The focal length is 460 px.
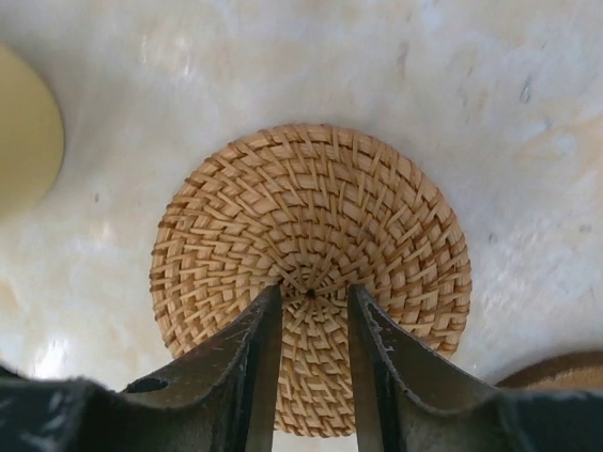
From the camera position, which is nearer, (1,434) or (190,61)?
(1,434)

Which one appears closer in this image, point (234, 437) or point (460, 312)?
point (234, 437)

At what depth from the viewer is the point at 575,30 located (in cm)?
13.3

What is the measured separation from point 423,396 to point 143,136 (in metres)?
0.131

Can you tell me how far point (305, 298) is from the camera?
155 mm

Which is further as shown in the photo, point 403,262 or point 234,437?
point 403,262

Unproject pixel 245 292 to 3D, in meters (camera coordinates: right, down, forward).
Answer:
(-0.019, 0.023, 0.159)

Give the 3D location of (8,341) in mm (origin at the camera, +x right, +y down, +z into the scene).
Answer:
(-112, 44, 181)

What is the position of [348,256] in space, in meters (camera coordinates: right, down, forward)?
(0.015, 0.010, 0.149)

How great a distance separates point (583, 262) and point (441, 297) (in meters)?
0.047

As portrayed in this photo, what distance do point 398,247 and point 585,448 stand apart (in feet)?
0.384

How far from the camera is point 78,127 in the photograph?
6.43 inches

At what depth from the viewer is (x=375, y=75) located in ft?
0.474

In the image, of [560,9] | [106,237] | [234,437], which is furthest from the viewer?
[106,237]

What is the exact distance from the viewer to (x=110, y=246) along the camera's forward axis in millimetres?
168

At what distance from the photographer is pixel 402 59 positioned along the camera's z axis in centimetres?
14.3

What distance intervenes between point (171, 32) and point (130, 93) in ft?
0.080

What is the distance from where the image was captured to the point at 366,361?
0.097 m

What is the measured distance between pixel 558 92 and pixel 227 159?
105mm

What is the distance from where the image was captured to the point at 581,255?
0.142m

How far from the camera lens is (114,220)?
166 millimetres

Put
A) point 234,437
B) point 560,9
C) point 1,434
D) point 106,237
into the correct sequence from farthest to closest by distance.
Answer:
point 106,237 → point 560,9 → point 234,437 → point 1,434

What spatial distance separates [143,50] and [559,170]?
139 mm
